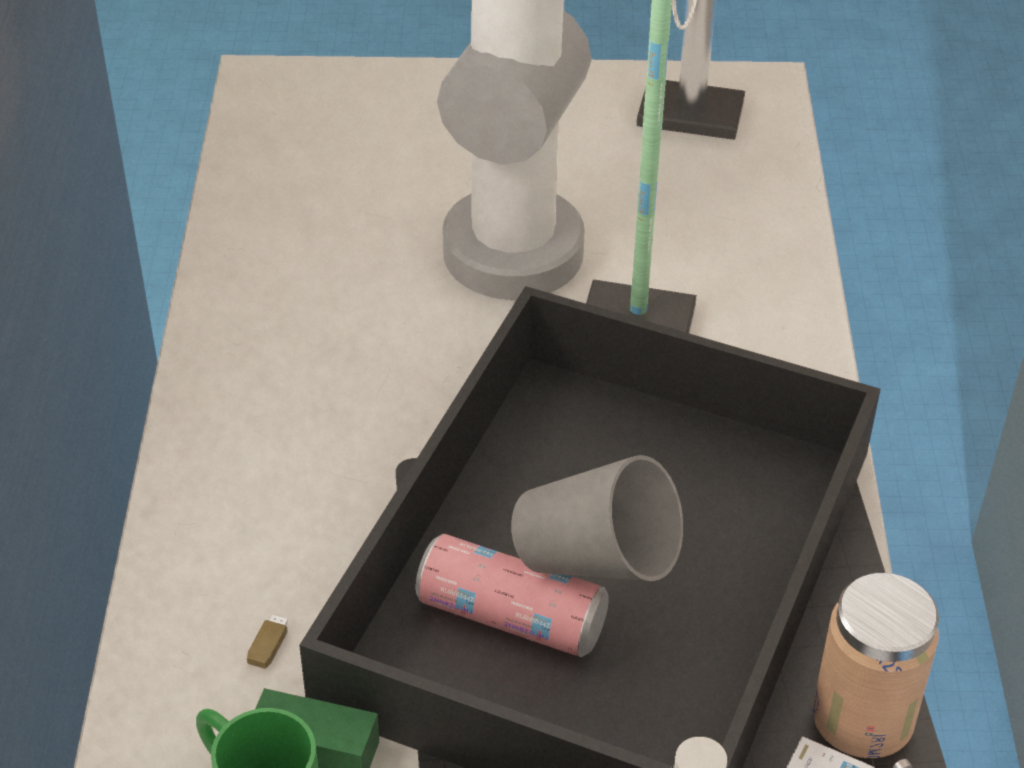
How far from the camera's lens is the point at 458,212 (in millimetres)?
1672

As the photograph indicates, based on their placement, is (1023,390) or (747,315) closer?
(747,315)

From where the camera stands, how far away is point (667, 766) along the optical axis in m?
1.213

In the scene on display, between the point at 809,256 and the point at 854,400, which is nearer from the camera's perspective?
the point at 854,400

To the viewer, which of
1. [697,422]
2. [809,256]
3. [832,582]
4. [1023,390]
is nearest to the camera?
[832,582]

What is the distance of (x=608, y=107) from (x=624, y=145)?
0.203 ft

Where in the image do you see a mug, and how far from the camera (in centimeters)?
(257, 739), 125.8 centimeters

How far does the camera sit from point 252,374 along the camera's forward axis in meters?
1.574

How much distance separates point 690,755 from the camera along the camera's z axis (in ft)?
3.604

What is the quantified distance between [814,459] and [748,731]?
0.305 metres

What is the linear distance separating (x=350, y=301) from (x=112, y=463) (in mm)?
469

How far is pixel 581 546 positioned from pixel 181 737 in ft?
1.026

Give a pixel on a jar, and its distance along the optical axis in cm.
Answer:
(876, 665), 123.1 cm

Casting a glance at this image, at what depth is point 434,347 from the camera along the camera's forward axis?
1599 mm

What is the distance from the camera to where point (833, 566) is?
4.691 feet

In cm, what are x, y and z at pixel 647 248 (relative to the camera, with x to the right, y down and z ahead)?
(11.2, -11.2, 155.6)

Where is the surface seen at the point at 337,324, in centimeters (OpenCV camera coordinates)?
(-15.0, -5.1, 161.8)

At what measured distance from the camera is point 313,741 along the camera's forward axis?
48.08 inches

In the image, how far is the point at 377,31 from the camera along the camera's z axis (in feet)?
10.668
